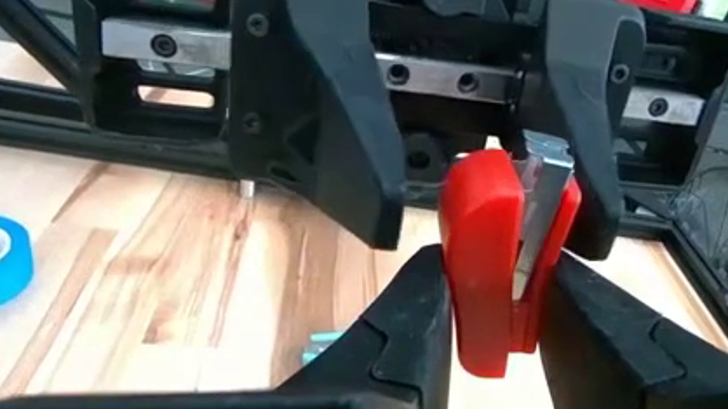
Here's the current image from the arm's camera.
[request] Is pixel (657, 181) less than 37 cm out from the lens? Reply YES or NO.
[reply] YES.
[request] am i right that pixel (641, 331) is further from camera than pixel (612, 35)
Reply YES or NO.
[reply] NO.
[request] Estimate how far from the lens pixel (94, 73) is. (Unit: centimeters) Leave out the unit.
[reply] 15.5
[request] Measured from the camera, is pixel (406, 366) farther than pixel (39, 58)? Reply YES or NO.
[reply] NO.
